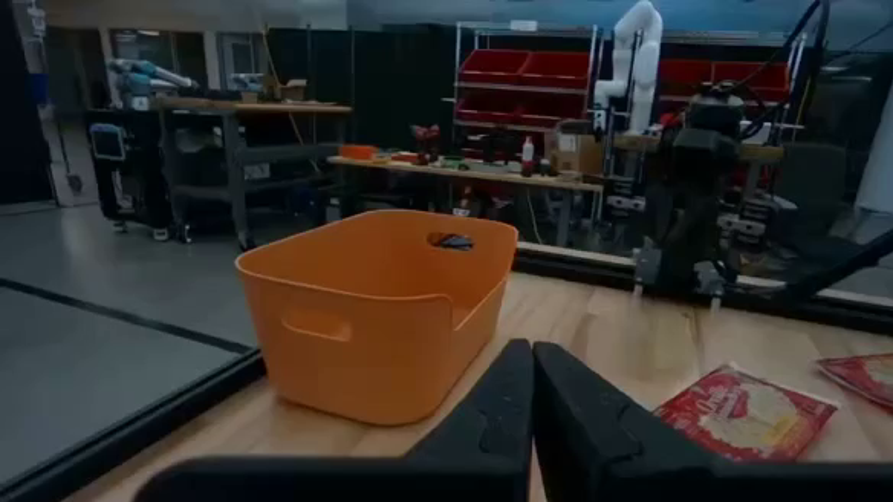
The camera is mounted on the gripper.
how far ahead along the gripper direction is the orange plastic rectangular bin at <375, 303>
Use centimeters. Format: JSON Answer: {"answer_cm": 21.5}
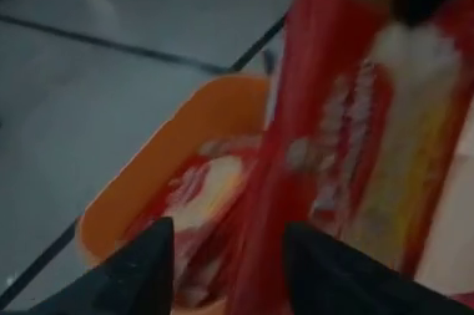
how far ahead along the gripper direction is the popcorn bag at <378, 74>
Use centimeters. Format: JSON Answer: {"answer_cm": 4.8}
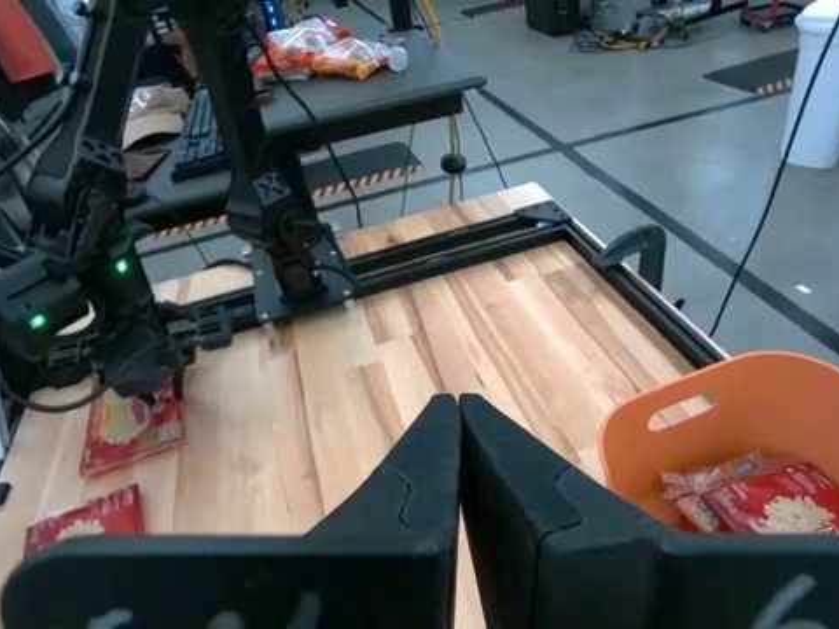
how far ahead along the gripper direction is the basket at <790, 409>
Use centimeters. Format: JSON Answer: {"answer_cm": 26.9}
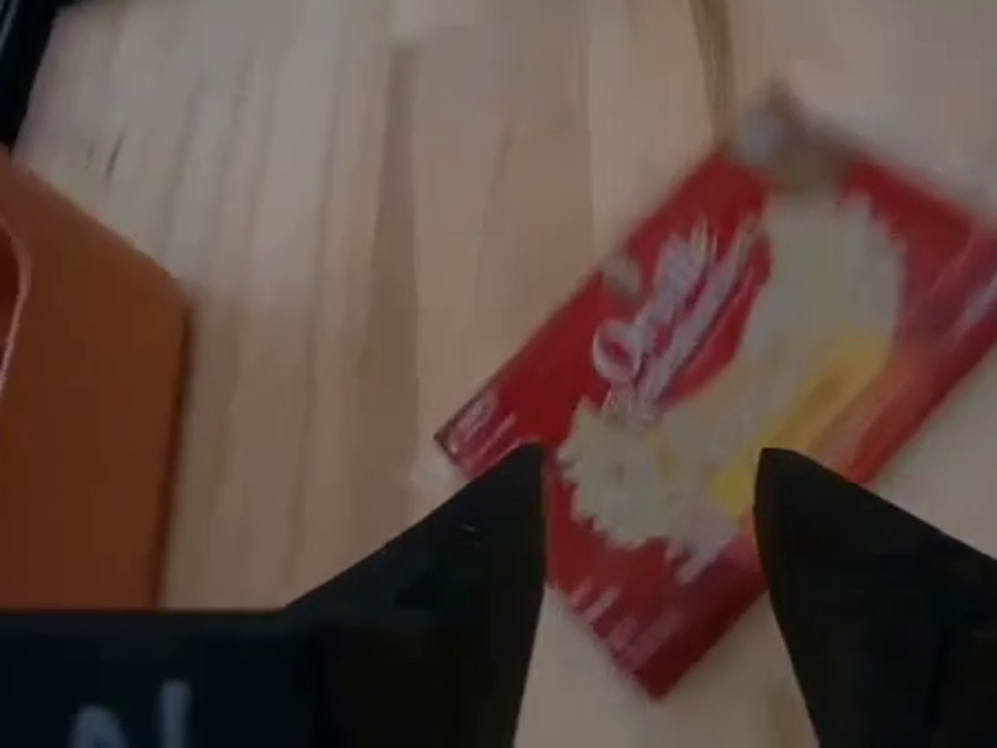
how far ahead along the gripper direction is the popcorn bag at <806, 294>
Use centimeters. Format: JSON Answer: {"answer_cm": 11.7}
